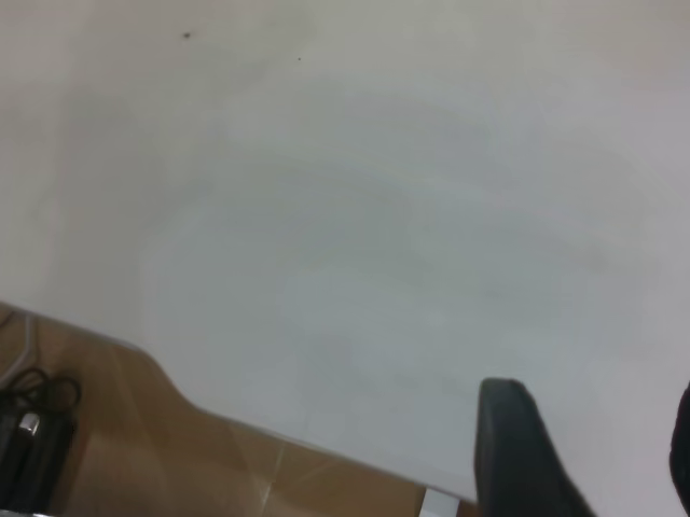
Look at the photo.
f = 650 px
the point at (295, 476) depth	121 cm
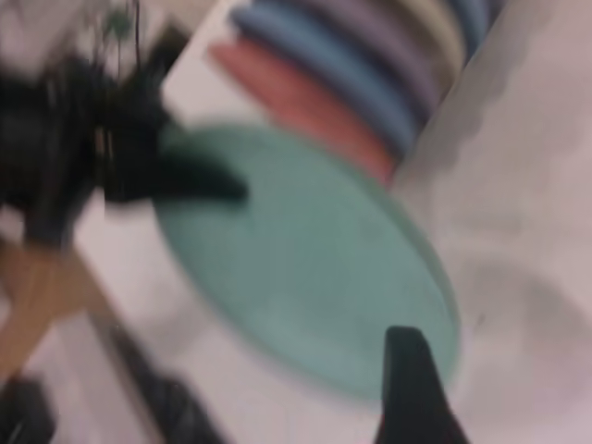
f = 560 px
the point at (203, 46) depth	82 cm
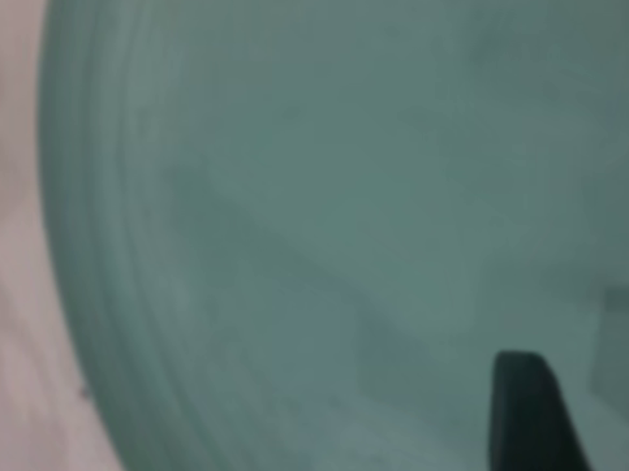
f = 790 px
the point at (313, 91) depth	18 cm
